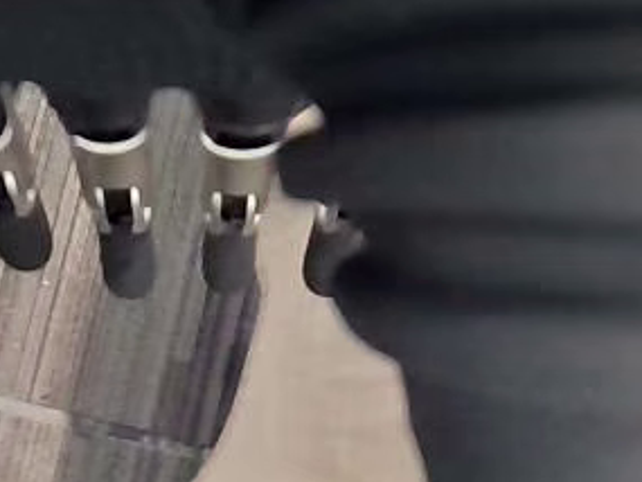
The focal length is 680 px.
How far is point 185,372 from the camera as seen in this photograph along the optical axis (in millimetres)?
551

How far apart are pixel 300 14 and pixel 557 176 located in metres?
0.02

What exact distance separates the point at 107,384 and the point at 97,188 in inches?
16.15

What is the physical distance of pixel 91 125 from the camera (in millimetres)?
118

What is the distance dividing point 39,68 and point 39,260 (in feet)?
0.28

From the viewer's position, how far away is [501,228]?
5.4cm

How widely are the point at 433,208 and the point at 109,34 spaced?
43 mm

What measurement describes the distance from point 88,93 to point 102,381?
46.3 cm

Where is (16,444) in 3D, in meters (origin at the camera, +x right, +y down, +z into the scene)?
(-0.229, 0.151, 0.467)

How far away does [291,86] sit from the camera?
0.07 m

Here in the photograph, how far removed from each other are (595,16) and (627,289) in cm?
1.8

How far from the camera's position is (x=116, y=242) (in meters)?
0.16

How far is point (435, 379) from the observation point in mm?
59

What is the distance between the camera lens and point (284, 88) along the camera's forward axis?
71mm

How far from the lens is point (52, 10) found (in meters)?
0.07

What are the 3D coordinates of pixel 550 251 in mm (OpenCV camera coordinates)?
(16, 1, 53)

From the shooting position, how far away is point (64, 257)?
51.7cm

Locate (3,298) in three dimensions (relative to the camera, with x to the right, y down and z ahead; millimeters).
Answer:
(-241, 40, 486)
